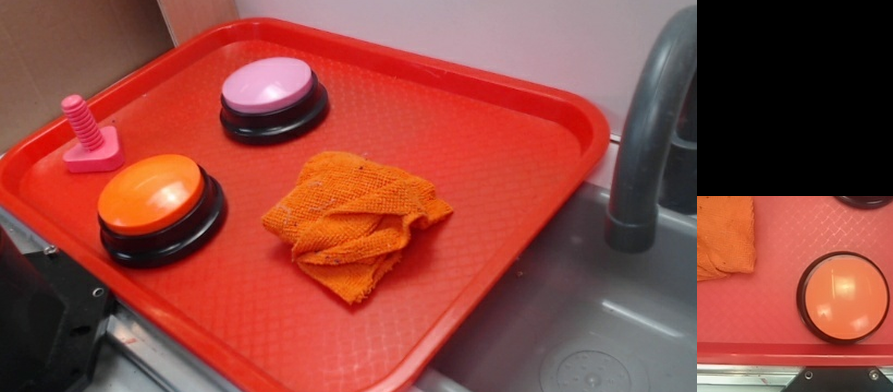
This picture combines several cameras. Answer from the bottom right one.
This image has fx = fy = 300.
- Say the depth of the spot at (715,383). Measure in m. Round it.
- 0.29 m.
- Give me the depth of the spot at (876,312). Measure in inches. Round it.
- Somewhere near 10 in.
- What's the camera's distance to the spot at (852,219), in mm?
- Roughly 291 mm.
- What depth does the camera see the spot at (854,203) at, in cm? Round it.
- Maybe 28 cm.
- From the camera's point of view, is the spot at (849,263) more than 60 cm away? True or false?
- False
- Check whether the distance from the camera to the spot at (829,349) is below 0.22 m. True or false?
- False
